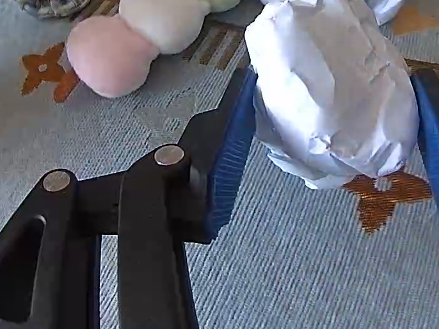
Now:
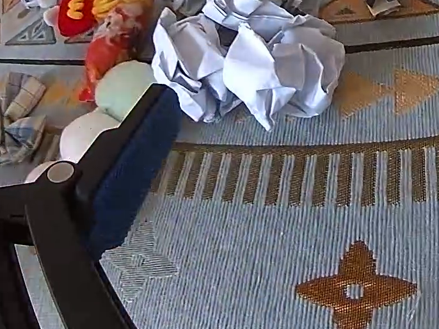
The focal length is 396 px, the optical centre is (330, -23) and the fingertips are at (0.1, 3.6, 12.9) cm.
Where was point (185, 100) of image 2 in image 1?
out of view
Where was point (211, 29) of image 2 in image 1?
out of view
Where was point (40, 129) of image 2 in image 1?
out of view
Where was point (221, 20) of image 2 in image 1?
out of view
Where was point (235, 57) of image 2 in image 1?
out of view
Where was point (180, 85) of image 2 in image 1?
out of view
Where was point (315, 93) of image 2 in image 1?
[388, 0]
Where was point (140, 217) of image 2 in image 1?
[184, 83]
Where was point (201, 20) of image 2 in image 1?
out of view
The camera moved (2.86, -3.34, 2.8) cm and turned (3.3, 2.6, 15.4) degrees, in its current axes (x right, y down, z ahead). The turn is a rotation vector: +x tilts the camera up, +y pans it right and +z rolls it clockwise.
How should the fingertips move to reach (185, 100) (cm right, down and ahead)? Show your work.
In image 1: out of view, so can't triangulate
Depth ≈ 16.5 cm
Right of the camera ≈ -6.5 cm
Down from the camera ≈ 5.5 cm
Offset = (right, down, depth) − fingertips = (-6.5, 5.5, 16.5) − (0.1, 3.6, 12.9) = (-6.6, 1.9, 3.6) cm
If I closed now, would that point be between the fingertips? no
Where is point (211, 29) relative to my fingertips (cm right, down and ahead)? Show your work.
In image 1: out of view, so can't triangulate
Depth ≈ 18.2 cm
Right of the camera ≈ -5.7 cm
Down from the camera ≈ 2.5 cm
Offset = (right, down, depth) − fingertips = (-5.7, 2.5, 18.2) − (0.1, 3.6, 12.9) = (-5.8, -1.1, 5.3) cm
If I closed now, would that point be between the fingertips? no
